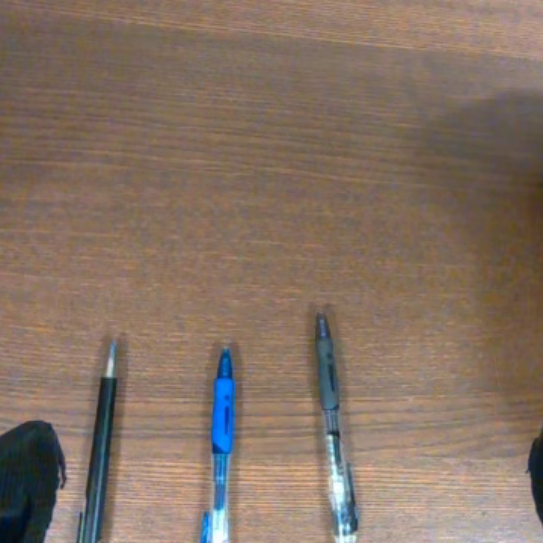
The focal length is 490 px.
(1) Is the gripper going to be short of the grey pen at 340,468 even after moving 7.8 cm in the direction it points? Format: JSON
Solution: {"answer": true}
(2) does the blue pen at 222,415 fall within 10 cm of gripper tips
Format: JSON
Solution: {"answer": false}
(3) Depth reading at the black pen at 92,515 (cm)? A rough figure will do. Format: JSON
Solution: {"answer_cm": 26}
